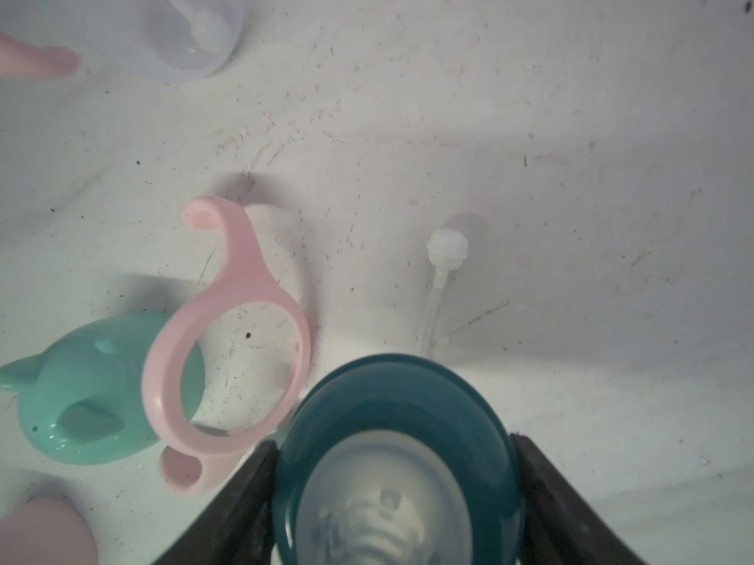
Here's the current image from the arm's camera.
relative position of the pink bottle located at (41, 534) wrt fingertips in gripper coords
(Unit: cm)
Travel 19.5 centimetres to the left, 10.9 centimetres down and 3.3 centimetres forward.
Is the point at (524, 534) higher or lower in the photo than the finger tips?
In the photo, the point at (524, 534) appears lower than the finger tips.
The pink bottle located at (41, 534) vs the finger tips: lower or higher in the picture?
In the picture, the pink bottle located at (41, 534) appears lower than the finger tips.
